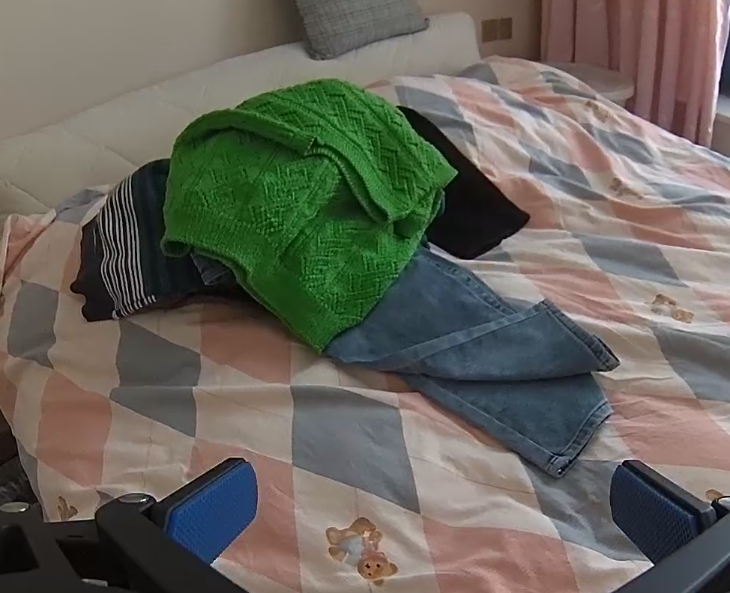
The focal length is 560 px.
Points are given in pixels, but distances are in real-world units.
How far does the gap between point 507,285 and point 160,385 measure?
0.490 m

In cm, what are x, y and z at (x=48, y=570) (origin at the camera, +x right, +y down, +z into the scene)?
(-4.7, 3.7, 6.4)

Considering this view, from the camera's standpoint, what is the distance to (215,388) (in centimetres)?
65.1

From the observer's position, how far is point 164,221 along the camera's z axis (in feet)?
2.349

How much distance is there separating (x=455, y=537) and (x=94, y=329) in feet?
1.801

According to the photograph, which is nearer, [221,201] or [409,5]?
[221,201]

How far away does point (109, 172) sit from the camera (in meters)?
1.085

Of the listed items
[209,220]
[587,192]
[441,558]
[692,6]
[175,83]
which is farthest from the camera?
[692,6]

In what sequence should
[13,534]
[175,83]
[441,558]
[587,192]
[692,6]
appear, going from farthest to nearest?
[692,6] > [175,83] > [587,192] > [441,558] > [13,534]

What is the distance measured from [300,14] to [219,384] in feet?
3.439

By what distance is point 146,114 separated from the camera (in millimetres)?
1136

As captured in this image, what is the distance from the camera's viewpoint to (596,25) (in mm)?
1755

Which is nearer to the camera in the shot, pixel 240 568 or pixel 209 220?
pixel 240 568

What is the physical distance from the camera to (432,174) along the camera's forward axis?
2.702ft

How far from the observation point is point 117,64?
3.864ft

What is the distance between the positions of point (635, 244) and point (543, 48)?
142.6 centimetres

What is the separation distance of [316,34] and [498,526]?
1243mm

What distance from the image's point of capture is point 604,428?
0.559 metres

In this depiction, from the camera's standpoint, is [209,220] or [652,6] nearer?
[209,220]

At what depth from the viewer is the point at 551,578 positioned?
41.4cm

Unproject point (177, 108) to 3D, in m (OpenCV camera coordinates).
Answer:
(-0.429, -0.424, 1.168)

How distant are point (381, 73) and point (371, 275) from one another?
2.879 feet

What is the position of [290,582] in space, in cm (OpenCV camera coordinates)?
(-7.2, 25.1, 44.9)
